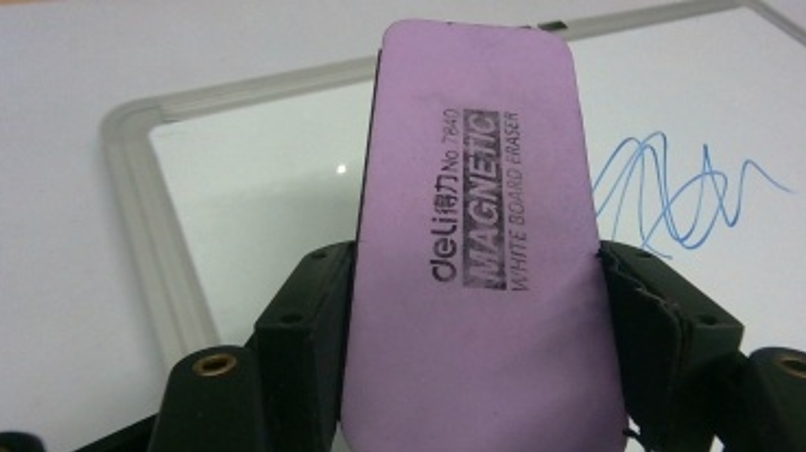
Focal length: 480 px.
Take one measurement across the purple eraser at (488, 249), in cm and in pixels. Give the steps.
Real size ~ 4.5 cm
Edges: (359, 246), (597, 252)
Apparent size = sqrt((597 - 359)**2 + (252 - 246)**2) = 238 px
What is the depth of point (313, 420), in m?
0.07
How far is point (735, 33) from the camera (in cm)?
33.3
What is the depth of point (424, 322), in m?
0.08
